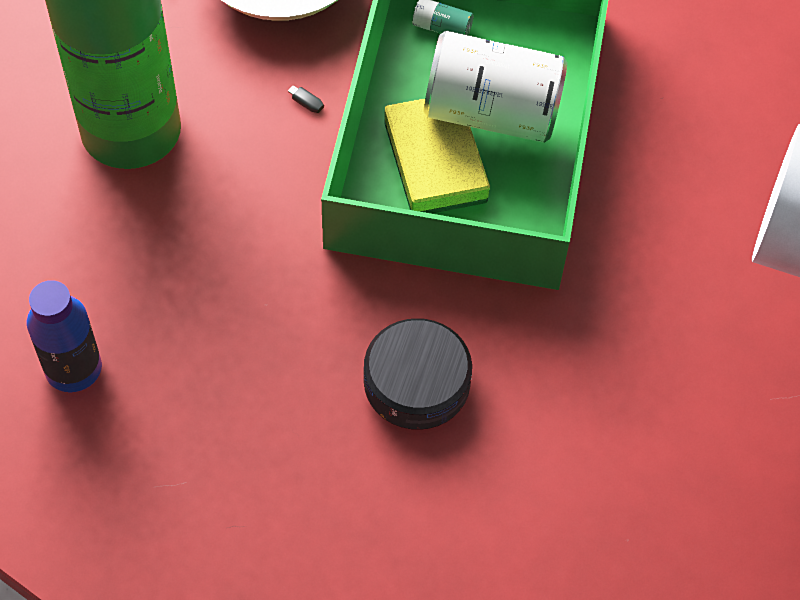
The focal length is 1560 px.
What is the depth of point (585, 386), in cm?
124.8
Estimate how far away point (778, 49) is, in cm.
142.6
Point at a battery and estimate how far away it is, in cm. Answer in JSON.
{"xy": [442, 18], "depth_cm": 140.1}
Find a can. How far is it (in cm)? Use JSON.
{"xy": [495, 86], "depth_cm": 128.4}
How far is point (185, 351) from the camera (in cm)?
125.5
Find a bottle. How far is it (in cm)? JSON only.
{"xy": [63, 337], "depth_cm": 116.6}
